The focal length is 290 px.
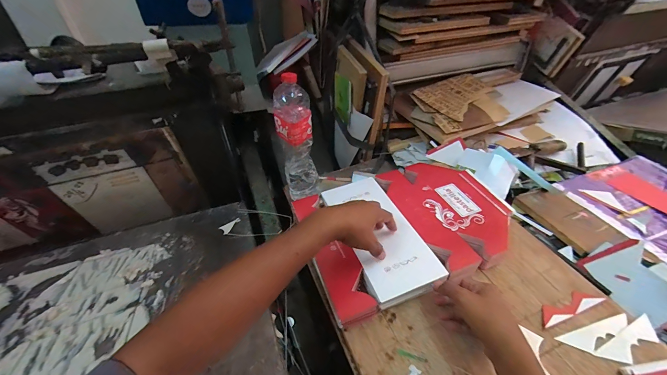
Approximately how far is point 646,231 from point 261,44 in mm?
1637

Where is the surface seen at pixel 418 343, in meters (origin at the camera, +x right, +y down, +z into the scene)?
(0.126, 0.230, 0.435)

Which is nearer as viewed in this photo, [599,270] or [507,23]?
[599,270]

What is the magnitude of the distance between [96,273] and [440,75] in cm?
104.2

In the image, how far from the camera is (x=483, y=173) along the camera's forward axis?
0.69 m

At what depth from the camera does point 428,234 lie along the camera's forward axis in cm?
53.3

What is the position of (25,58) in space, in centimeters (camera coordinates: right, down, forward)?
(-47.6, -19.9, 45.5)

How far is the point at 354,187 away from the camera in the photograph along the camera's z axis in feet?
2.10

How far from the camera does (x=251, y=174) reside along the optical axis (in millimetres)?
738

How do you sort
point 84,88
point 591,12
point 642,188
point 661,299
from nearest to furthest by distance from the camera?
1. point 661,299
2. point 84,88
3. point 642,188
4. point 591,12

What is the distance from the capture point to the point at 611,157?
826mm

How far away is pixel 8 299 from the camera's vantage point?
21.54 inches

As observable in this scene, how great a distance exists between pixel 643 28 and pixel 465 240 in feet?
3.82

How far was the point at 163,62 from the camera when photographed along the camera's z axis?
0.53 meters

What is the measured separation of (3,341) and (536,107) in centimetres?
125.6

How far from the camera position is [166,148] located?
2.245ft

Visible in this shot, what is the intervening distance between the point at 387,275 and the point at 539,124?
75.1 centimetres

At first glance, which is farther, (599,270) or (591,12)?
(591,12)

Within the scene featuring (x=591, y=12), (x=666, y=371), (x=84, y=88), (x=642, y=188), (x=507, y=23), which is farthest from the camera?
(x=591, y=12)

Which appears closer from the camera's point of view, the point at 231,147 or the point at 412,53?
the point at 231,147

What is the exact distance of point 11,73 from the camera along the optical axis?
531 millimetres

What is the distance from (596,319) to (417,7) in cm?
74.2

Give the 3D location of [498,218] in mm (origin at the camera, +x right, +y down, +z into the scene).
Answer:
(309, 58, 551)
